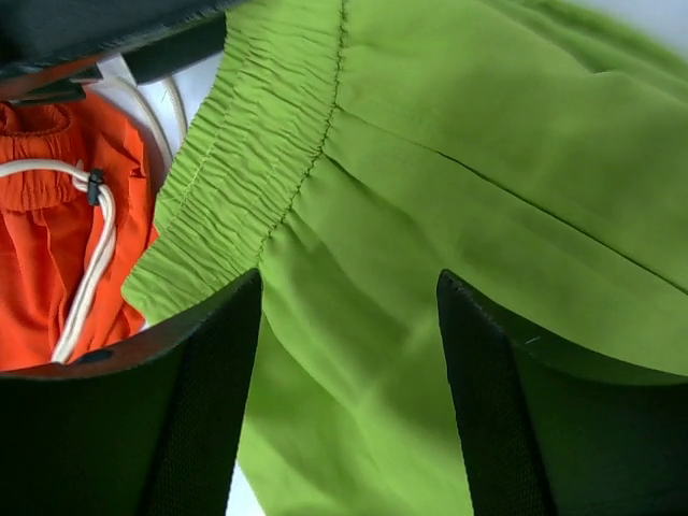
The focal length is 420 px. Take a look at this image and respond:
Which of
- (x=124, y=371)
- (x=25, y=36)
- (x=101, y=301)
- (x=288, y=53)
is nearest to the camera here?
(x=124, y=371)

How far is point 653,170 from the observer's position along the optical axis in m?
0.146

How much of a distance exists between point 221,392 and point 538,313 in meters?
0.117

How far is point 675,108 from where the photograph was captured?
0.144 metres

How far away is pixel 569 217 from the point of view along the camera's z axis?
0.147 meters

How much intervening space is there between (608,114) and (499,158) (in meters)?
0.041

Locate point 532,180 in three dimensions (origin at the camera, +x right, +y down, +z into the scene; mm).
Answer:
(76, -34, 164)

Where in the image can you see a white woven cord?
(82, 288)

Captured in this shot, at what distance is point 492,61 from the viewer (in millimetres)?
168

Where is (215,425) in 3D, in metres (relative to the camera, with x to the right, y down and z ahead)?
(-0.031, 0.040, 0.102)

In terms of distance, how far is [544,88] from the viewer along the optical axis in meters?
0.161

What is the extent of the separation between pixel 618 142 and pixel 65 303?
1.061 ft

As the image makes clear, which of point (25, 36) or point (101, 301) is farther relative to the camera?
point (101, 301)

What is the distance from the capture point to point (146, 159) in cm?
25.3

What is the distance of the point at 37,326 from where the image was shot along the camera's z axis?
0.287 m

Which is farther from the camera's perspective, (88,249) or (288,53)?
(88,249)

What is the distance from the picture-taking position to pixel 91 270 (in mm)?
267

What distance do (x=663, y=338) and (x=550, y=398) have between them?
4.57 inches
